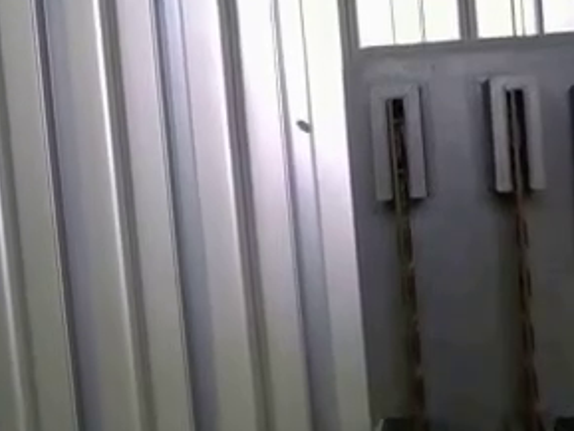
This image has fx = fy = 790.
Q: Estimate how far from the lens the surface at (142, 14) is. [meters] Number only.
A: 0.272
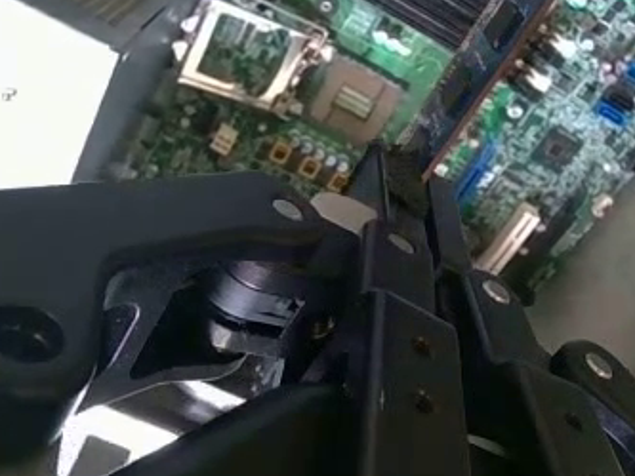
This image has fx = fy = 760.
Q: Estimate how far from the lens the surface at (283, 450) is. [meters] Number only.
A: 0.078
